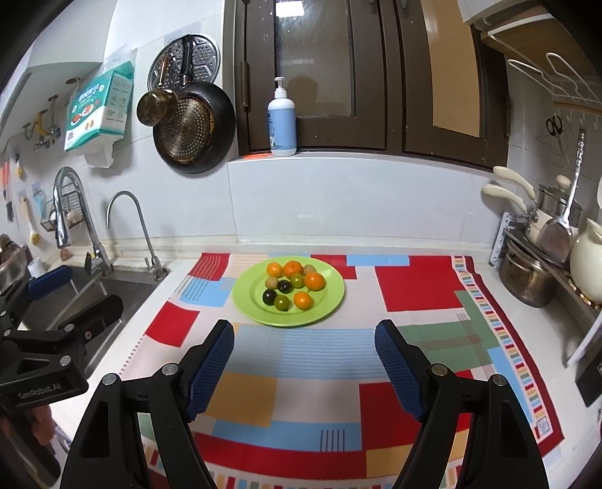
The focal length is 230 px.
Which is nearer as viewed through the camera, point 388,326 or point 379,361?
point 388,326

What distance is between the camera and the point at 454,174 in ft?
1.423

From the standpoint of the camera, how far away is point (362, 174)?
46.6 centimetres

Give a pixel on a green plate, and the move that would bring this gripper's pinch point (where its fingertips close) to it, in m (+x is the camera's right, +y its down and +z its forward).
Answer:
(331, 297), offset (0.048, 0.035, 0.294)

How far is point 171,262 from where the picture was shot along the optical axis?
1.904 ft

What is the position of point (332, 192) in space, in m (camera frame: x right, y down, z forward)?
(0.061, -0.146, 0.494)

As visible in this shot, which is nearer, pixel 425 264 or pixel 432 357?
pixel 432 357

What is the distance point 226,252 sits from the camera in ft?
1.888

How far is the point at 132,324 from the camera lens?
1.199 ft

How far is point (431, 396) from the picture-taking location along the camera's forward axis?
0.061 meters

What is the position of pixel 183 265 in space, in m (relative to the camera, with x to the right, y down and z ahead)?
(-0.325, 0.019, 0.566)

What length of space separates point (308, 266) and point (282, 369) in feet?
0.778

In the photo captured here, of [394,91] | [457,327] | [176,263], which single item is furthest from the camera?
[176,263]

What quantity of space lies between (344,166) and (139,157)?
537 millimetres

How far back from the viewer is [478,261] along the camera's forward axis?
1.688 feet

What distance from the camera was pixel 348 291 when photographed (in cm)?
45.9

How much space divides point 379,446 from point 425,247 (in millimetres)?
461

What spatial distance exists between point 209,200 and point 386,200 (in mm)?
423

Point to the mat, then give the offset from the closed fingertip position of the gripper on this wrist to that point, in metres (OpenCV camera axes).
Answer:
[414,290], offset (0.230, 0.030, 0.319)
